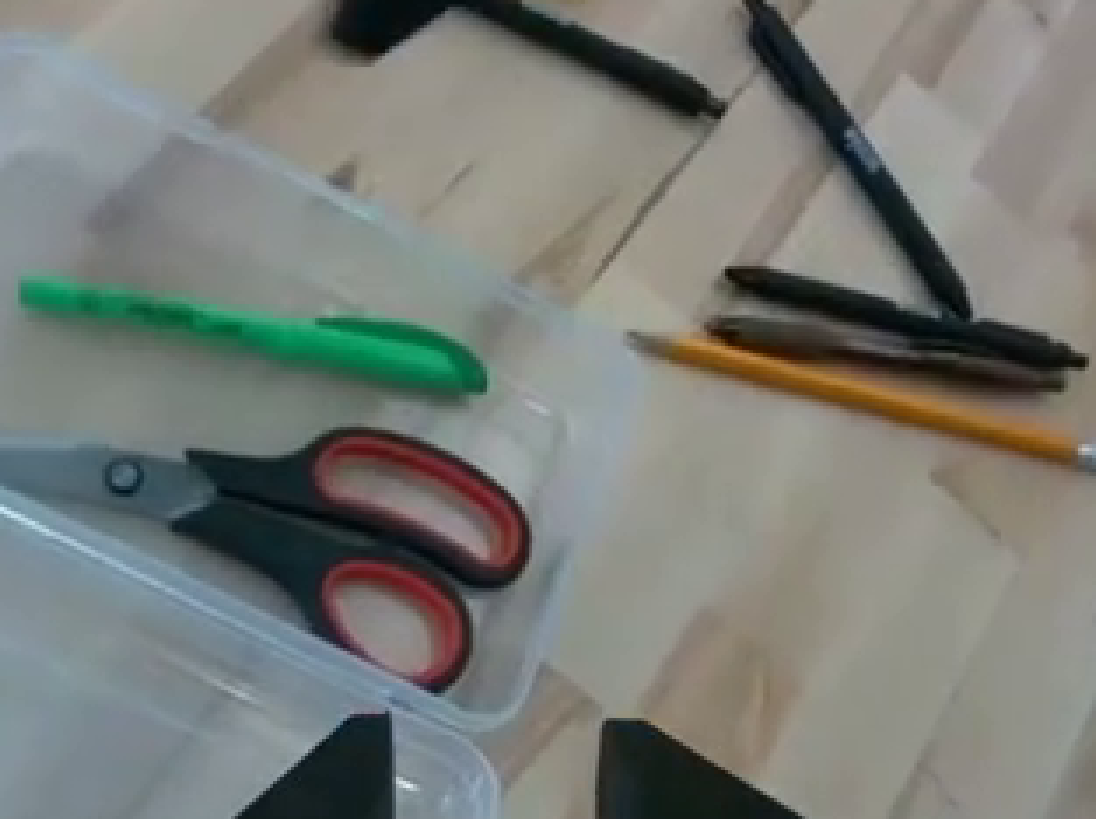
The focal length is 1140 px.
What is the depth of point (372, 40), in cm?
20.0
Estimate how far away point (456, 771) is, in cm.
32.4
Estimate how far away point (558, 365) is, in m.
0.366
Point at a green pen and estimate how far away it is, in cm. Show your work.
Position in the image: (253, 334)
Edges: (27, 280), (487, 372)
Apparent span = √((487 − 27)² + (372 − 280)²) = 469 px
Actual span ≈ 13.7 cm
Distance = focal length × actual span / apparent span = 1140 × 13.7 / 469 = 33.3 cm
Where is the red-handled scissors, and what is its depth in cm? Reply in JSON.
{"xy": [330, 540], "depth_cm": 32.1}
